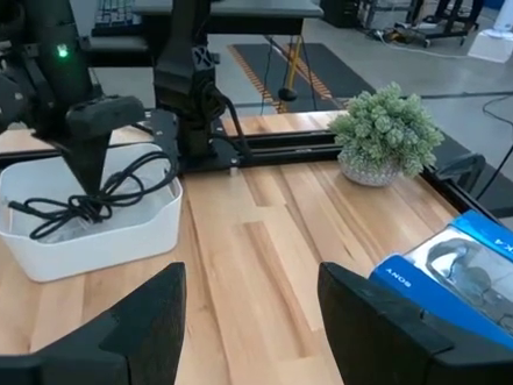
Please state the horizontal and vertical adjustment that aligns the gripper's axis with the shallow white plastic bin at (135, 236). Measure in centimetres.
10.9 left / 11.9 down
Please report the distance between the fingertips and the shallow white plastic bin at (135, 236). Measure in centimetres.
33.0
